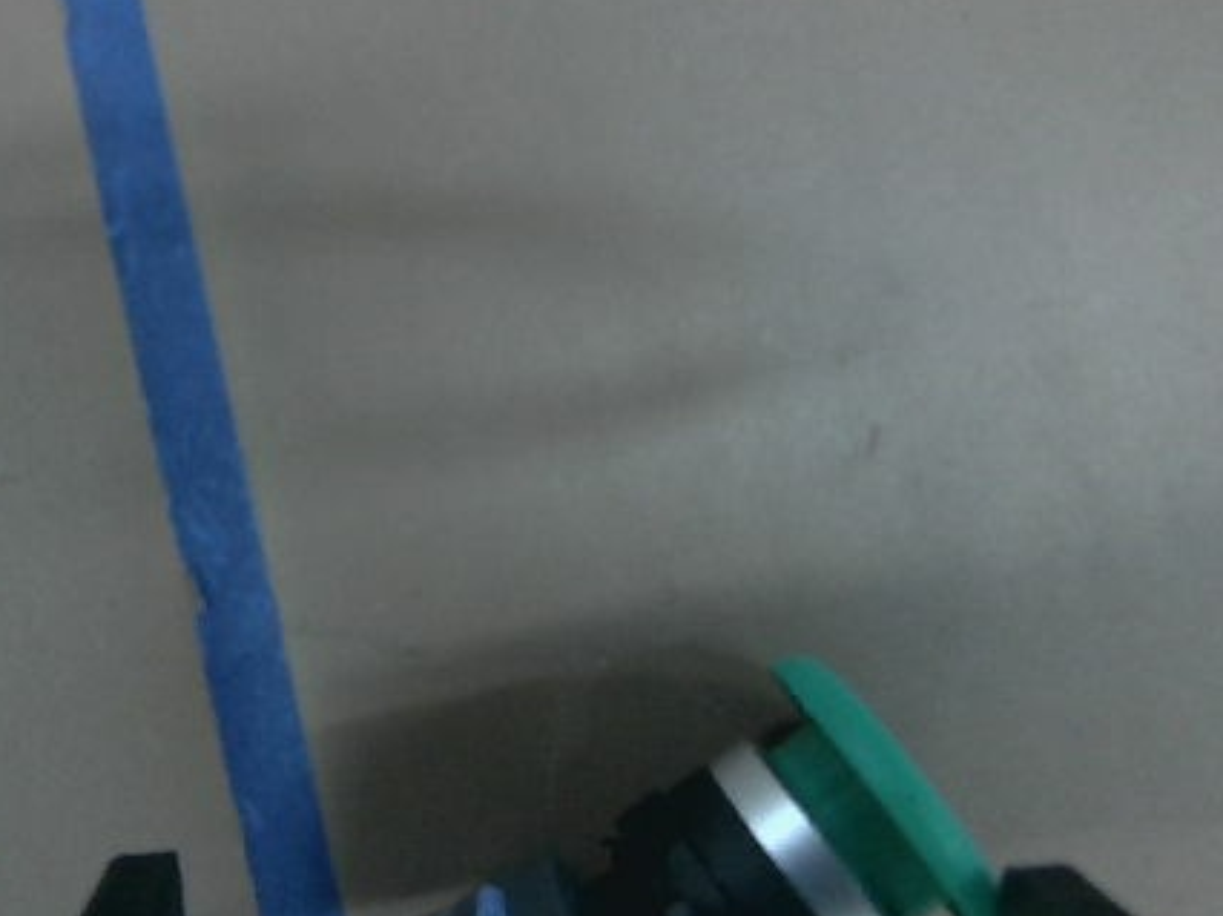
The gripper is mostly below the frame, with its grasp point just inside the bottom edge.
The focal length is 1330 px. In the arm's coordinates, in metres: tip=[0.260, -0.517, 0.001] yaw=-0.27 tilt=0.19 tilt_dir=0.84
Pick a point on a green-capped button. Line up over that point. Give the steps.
Green-capped button: at (782, 882)
Going straight down, the gripper lands at: (579, 879)
Error right in the picture ≈ 0.020 m
Error up in the picture ≈ 0.002 m
Picture right, in the arm's axes = (cos(yaw), sin(yaw)) = (cos(-0.27), sin(-0.27)) = (0.964, -0.267)
Picture up, in the arm's axes = (-sin(yaw), cos(yaw)) = (0.267, 0.964)
Move = error right * picture right + error up * picture up = 0.020 * (0.964, -0.267) + 0.002 * (0.267, 0.964) = (0.020, -0.003) m
New position = tip + move = (0.260, -0.517) + (0.020, -0.003) = (0.280, -0.520) m
Length of the move = sqrt(0.020^2 + (-0.003)^2) = 0.02022 m
Lined up before the move (within 0.02 m)? 0.02022 >= 0.02, so no
